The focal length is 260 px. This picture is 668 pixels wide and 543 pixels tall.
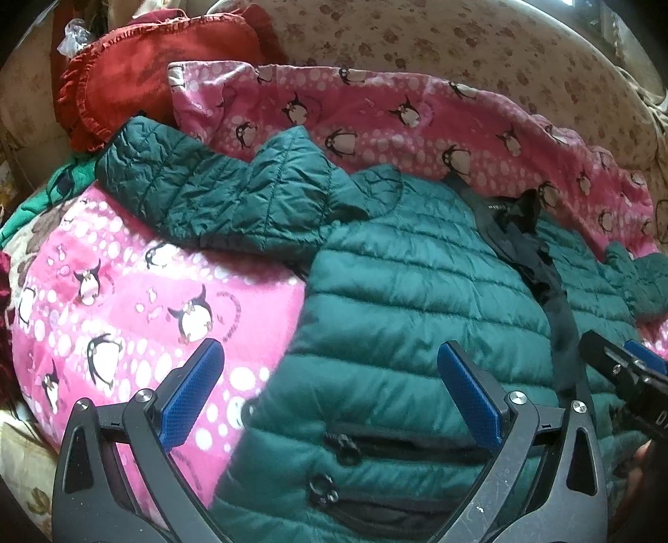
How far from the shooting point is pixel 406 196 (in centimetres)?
31.1

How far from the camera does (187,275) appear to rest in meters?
0.23

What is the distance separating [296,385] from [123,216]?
322 mm

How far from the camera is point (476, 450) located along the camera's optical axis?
4.19 inches

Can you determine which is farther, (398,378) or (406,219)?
(406,219)

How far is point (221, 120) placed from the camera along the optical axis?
0.34 metres

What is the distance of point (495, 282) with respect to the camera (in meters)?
0.20

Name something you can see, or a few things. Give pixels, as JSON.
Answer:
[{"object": "red frilled cushion", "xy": [138, 79]}]

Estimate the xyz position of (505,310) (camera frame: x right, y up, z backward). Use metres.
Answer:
(0.140, -0.029, -0.171)

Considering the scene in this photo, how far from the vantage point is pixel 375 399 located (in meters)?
0.13

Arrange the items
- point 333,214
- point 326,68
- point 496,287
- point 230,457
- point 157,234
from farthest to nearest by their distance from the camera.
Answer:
point 326,68
point 157,234
point 333,214
point 496,287
point 230,457

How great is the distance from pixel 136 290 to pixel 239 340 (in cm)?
14.9

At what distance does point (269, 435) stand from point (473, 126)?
1.539 feet

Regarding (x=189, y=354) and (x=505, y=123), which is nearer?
(x=189, y=354)

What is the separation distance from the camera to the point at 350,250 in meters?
0.21

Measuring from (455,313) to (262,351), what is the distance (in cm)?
14.2

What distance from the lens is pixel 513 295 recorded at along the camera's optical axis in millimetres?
184

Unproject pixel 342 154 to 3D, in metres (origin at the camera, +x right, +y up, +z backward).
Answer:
(0.018, 0.190, -0.379)
